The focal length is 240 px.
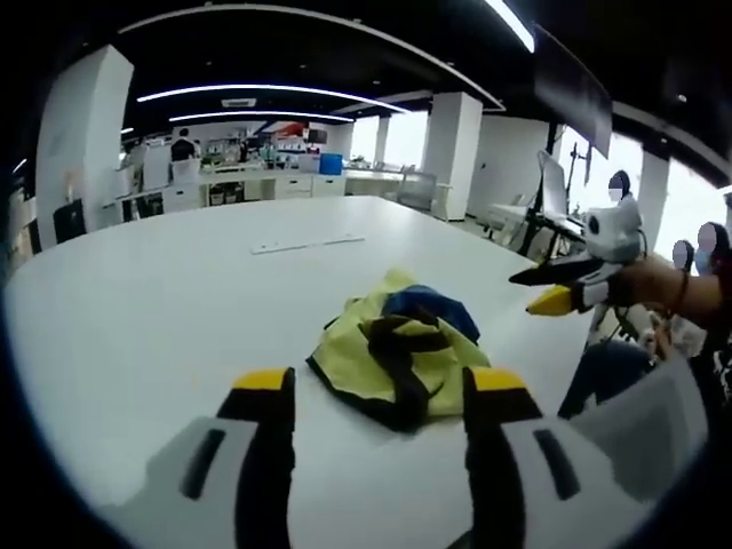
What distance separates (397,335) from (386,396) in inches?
2.58

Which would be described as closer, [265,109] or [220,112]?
[220,112]

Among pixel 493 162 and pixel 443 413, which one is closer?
pixel 443 413

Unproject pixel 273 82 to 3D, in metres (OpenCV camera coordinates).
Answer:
(-2.044, -3.706, 3.434)

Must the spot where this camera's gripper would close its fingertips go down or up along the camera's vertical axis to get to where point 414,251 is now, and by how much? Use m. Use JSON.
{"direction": "up", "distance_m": 0.096}

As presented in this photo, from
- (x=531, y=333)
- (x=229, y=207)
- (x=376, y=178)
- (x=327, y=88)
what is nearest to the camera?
(x=531, y=333)

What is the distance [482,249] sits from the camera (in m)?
0.703

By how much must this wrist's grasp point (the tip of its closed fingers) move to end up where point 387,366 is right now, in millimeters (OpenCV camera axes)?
(13, 48, 104)

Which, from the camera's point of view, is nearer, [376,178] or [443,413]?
[443,413]

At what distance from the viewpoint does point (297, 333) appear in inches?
11.54

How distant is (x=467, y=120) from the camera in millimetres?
3701

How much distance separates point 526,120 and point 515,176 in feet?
4.317

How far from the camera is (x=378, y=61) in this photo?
2.834m

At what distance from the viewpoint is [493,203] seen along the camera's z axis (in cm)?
463.3

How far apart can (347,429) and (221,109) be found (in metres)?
7.035

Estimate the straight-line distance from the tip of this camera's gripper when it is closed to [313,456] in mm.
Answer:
122

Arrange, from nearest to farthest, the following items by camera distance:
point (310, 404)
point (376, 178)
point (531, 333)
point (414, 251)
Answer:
point (310, 404) → point (531, 333) → point (414, 251) → point (376, 178)

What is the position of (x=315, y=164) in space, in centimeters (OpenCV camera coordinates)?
(-75.0, -127.9, 270.3)

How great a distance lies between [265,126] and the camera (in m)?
5.432

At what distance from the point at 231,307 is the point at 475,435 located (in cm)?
35.8

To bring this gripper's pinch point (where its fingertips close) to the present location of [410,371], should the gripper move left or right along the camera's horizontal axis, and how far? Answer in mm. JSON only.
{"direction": "right", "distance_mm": 37}

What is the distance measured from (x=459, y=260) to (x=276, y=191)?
84.06 inches

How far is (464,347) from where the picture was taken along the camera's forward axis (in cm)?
22.9

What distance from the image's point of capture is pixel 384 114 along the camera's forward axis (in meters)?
5.754

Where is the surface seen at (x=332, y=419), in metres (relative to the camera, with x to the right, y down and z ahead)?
(-0.041, 0.141, 0.192)

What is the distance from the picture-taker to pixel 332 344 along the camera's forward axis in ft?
0.818

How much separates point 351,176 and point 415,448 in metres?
2.880
